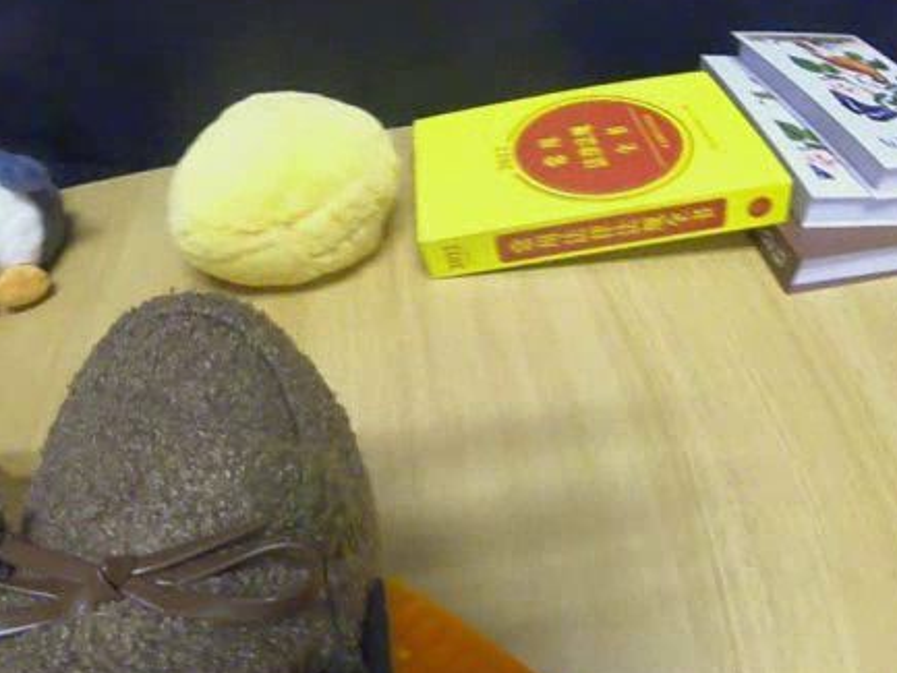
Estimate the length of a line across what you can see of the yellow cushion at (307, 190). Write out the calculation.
True size ≈ 16.0 cm
Edge pixels: (168, 190), (400, 190)
Apparent size = 400 − 168 = 232 px
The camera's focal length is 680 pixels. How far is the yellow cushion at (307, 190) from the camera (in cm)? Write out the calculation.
Depth = focal length × true size / apparent size = 680 × 16.0 / 232 = 46.9 cm
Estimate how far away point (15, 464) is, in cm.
41.5
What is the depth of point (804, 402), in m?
0.339
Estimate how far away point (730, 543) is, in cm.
29.4
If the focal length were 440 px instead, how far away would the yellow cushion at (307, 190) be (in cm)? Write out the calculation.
Depth = focal length × true size / apparent size = 440 × 16.0 / 232 = 30.3 cm
